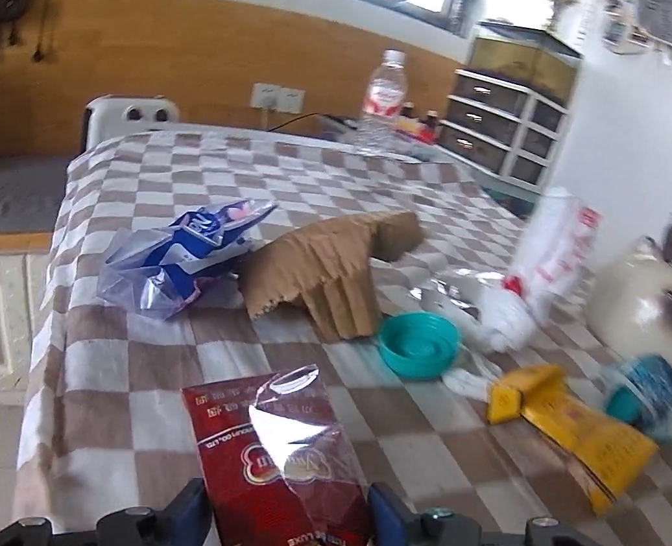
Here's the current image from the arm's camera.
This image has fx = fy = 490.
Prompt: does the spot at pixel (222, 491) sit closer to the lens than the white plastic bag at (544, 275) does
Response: Yes

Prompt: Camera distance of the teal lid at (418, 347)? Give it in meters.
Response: 0.293 metres

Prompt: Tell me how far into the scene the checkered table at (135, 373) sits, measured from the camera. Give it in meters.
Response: 0.217 metres

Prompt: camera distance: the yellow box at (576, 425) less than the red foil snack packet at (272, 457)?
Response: No

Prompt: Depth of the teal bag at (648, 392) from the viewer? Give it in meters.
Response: 0.269 metres

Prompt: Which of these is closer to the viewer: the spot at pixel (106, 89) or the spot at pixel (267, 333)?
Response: The spot at pixel (267, 333)

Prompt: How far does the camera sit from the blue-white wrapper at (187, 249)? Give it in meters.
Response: 0.257 metres

